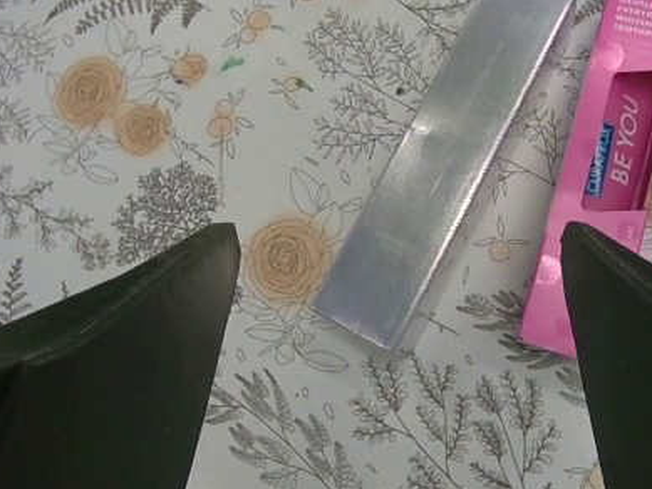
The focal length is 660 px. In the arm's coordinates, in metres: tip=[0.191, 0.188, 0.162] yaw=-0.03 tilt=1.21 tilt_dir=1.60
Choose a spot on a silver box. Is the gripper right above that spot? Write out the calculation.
Silver box: at (396, 245)
Going straight down, the gripper lands at: (453, 307)
Gap right in the picture ≈ -0.018 m
Gap up in the picture ≈ 0.018 m
Picture right, in the arm's axes = (cos(yaw), sin(yaw)) = (cos(-0.03), sin(-0.03)) = (1.000, -0.030)
Picture up, in the arm's axes = (-sin(yaw), cos(yaw)) = (0.030, 1.000)
Move = gap right × picture right + gap up × picture up = -0.018 × (1.000, -0.030) + 0.018 × (0.030, 1.000) = (-0.017, 0.019) m
Goal = tip + move = (0.191, 0.188) + (-0.017, 0.019) = (0.174, 0.207) m
Distance to move = √((-0.017)² + 0.019²) = 0.025 m
Lined up (within 0.02 m)? 0.025 ≥ 0.02, so no
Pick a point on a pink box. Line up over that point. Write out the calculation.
Pink box: at (620, 121)
Going straight down, the gripper lands at: (453, 307)
Gap right in the picture ≈ 0.075 m
Gap up in the picture ≈ 0.072 m
Picture right, in the arm's axes = (cos(yaw), sin(yaw)) = (cos(-0.03), sin(-0.03)) = (1.000, -0.030)
Picture up, in the arm's axes = (-sin(yaw), cos(yaw)) = (0.030, 1.000)
Move = gap right × picture right + gap up × picture up = 0.075 × (1.000, -0.030) + 0.072 × (0.030, 1.000) = (0.077, 0.070) m
Goal = tip + move = (0.191, 0.188) + (0.077, 0.070) = (0.268, 0.258) m
Distance to move = √(0.077² + 0.070²) = 0.104 m
Lined up to begin with (within 0.02 m)? 0.104 ≥ 0.02, so no
